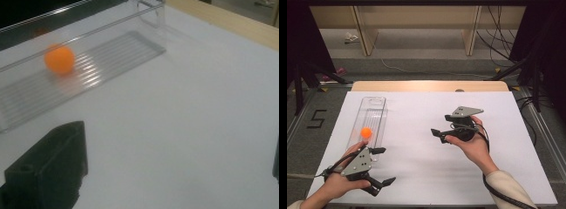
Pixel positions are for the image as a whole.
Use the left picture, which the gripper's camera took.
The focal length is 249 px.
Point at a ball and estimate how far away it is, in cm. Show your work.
Location: (57, 58)
Opposite edges: (59, 43), (59, 75)
Span in pixels = 75 − 43 = 32 px
Real span ≈ 3.8 cm
Distance = focal length × real span ÷ span in pixels = 249 × 3.8 ÷ 32 = 29.6 cm
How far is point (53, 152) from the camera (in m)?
0.072
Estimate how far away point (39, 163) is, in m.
0.066
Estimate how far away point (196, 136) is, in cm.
26.1
